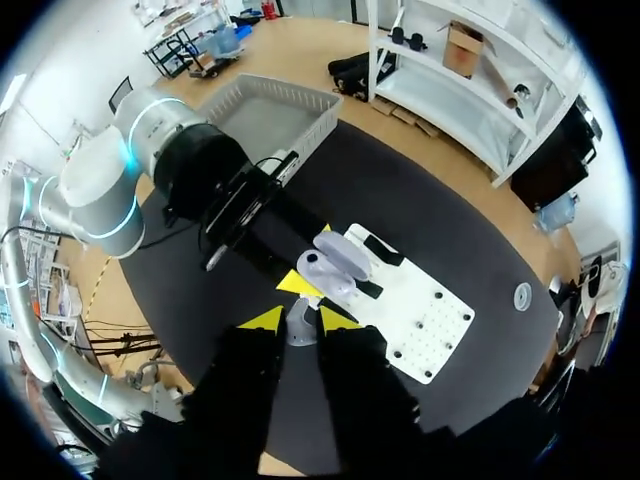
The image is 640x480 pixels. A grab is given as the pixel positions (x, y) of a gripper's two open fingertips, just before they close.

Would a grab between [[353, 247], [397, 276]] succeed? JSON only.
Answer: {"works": false, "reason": "slips"}

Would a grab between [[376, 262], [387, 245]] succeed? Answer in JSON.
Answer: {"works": true}

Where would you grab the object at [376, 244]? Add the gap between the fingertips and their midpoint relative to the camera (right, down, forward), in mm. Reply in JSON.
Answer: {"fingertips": [[374, 263], [388, 242]], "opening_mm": 42, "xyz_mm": [120, 32, 332]}

